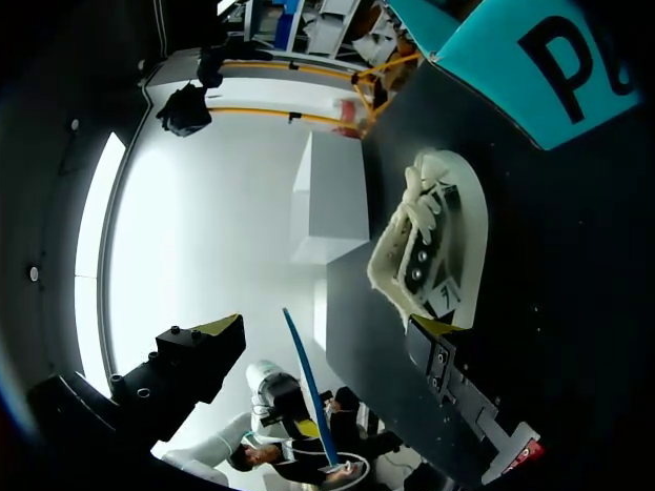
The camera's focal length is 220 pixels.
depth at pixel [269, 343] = 1562 millimeters
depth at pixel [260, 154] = 1768 millimeters
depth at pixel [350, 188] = 518 millimeters
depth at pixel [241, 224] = 1647 millimeters
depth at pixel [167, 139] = 1550 millimeters
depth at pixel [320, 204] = 486 millimeters
